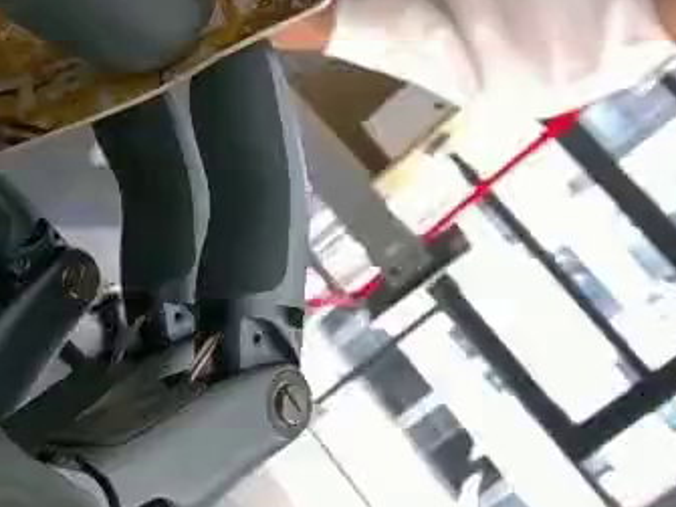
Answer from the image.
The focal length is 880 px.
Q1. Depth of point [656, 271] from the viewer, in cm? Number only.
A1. 368

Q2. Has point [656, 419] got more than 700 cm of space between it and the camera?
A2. no

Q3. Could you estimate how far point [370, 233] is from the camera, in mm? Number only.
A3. 2982

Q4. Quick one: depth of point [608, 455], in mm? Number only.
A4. 3673

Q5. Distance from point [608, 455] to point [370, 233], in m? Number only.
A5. 1.47

